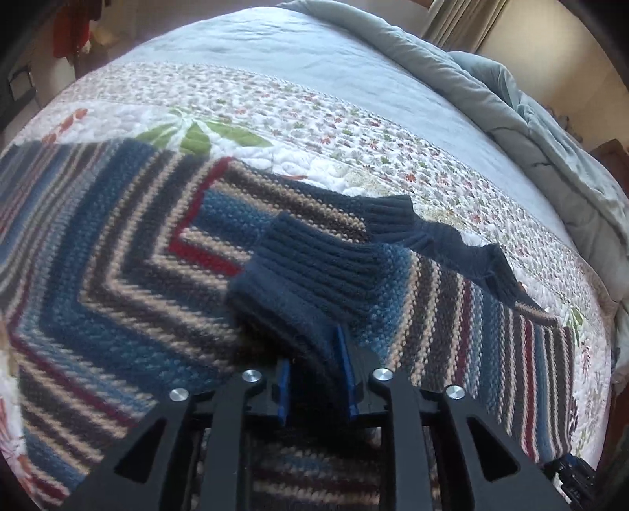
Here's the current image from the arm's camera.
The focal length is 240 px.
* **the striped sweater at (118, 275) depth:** 101 mm
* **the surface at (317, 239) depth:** 143 mm
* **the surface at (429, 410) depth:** 64 mm
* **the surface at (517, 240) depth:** 254 mm
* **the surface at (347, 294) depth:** 130 mm
